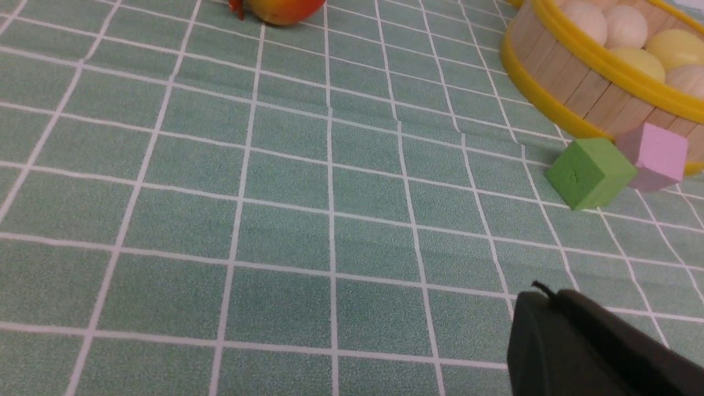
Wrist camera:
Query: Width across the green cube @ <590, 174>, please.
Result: 0.049 m
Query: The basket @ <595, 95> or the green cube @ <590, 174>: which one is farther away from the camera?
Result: The basket
